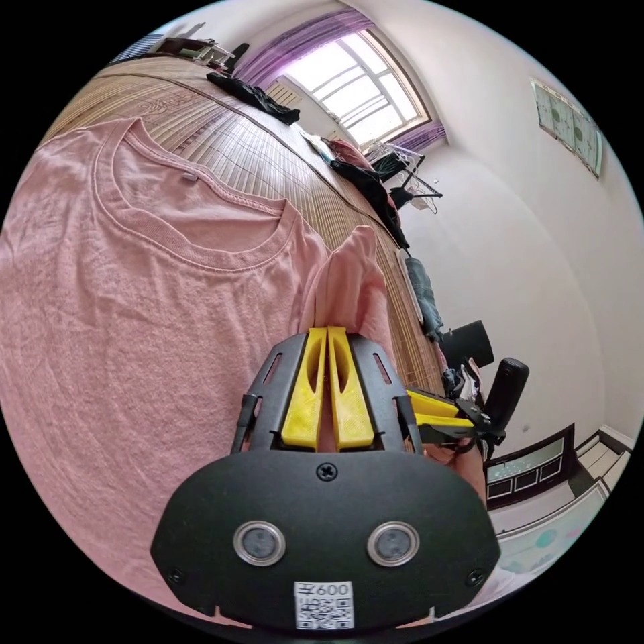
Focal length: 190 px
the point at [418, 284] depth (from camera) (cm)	64.6
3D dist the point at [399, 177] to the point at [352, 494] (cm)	329.2
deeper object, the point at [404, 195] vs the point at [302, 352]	point at [404, 195]
